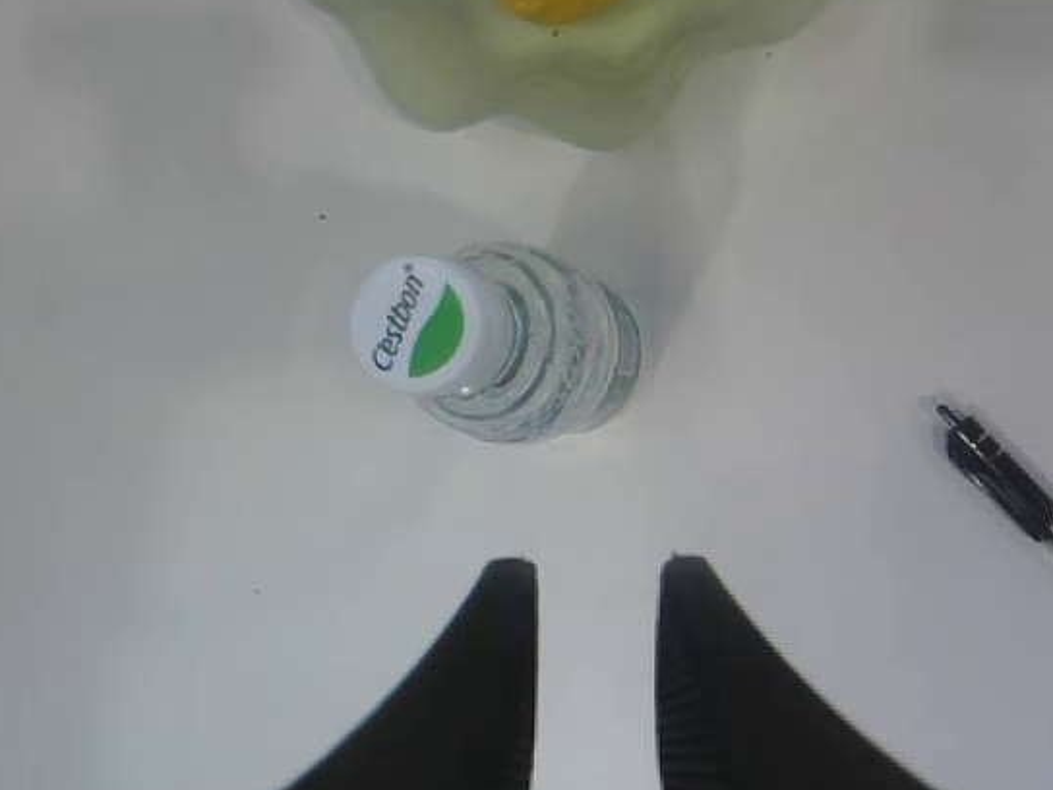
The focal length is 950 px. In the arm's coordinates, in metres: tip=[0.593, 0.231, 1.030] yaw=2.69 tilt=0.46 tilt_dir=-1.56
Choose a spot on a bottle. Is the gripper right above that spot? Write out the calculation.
Bottle: at (510, 339)
Going straight down, the gripper lands at: (726, 485)
Gap right in the picture: about -0.039 m
Gap up in the picture: about 0.044 m
Picture right, in the arm's axes = (cos(yaw), sin(yaw)) = (cos(2.69), sin(2.69)) = (-0.900, 0.436)
Picture up, in the arm's axes = (-sin(yaw), cos(yaw)) = (-0.436, -0.900)
Move = gap right * picture right + gap up * picture up = -0.039 * (-0.900, 0.436) + 0.044 * (-0.436, -0.900) = (0.016, -0.057) m
Goal = tip + move = (0.593, 0.231) + (0.016, -0.057) = (0.609, 0.174) m
Distance to move = sqrt(0.016^2 + (-0.057)^2) = 0.059 m
Lined up (within 0.02 m)? 0.059 >= 0.02, so no
